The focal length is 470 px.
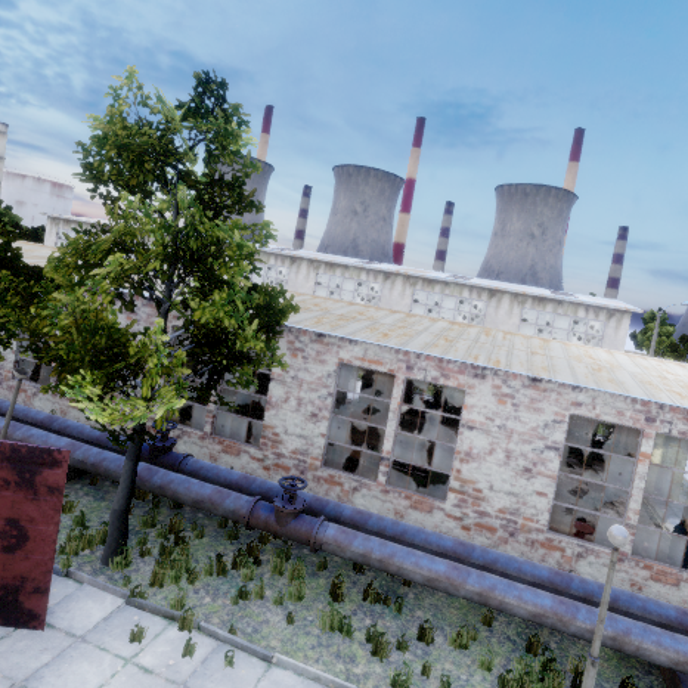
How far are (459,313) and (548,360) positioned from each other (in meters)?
59.0

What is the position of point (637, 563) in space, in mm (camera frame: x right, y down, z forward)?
(7140, 5299, 11232)

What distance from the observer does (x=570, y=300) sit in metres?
30.9

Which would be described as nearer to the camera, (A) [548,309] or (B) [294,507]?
(B) [294,507]

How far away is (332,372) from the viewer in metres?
13.7

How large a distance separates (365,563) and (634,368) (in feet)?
32.8

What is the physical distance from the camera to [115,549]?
10.4 m

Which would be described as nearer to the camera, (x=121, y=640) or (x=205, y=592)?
(x=121, y=640)

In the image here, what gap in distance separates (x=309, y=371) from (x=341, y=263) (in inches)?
934

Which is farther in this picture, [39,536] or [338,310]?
[338,310]

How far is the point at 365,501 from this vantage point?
536 inches

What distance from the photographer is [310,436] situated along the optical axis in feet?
46.2

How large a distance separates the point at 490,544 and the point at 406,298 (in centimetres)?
2453

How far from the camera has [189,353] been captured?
1069 cm

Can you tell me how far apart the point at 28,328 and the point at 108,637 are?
5.50 meters

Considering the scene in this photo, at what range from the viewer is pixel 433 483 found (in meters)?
14.1

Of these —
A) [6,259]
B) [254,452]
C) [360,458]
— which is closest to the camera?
[6,259]

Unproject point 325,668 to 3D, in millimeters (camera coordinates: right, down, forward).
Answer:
(-262, 5488, 8496)

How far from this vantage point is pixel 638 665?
9405 mm

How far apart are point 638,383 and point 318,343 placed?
8.86 meters

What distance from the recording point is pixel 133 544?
1128cm

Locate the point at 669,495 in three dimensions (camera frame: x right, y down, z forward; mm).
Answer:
(13266, 6130, 18511)

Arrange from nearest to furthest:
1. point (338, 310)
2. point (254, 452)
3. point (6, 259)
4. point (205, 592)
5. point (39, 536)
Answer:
point (39, 536), point (205, 592), point (6, 259), point (254, 452), point (338, 310)
